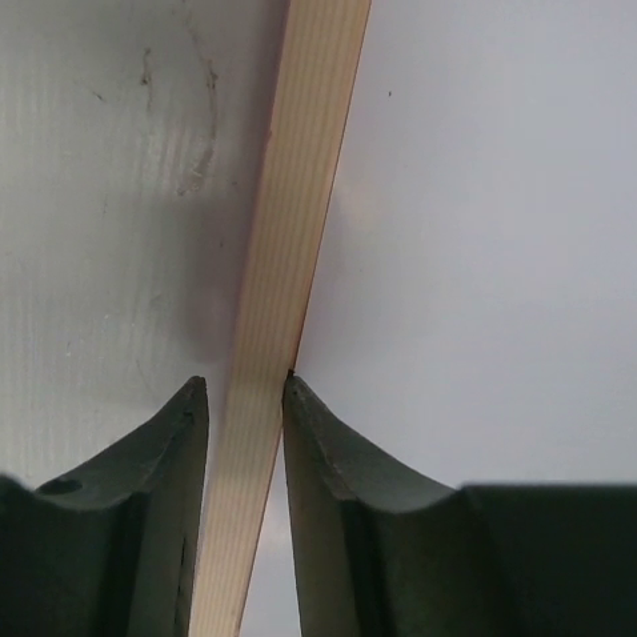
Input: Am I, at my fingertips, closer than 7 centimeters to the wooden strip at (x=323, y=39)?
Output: no
